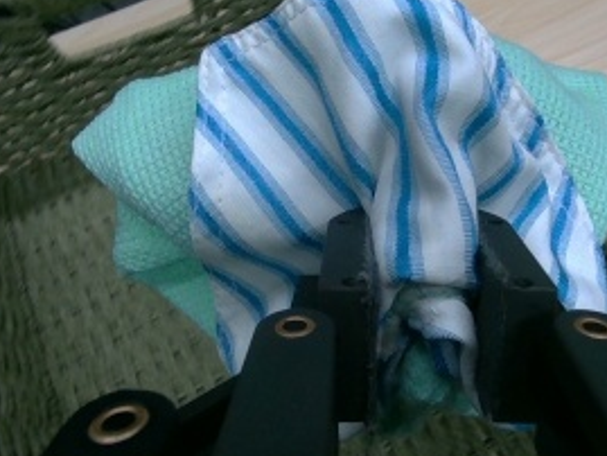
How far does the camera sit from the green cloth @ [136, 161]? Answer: 11.5 centimeters
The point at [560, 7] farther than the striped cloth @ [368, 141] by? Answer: 28.0 centimeters
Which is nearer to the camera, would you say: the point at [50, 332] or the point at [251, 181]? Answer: the point at [251, 181]
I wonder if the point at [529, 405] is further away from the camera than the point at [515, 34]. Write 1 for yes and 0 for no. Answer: 0
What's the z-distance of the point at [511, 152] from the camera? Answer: 9.4 centimeters
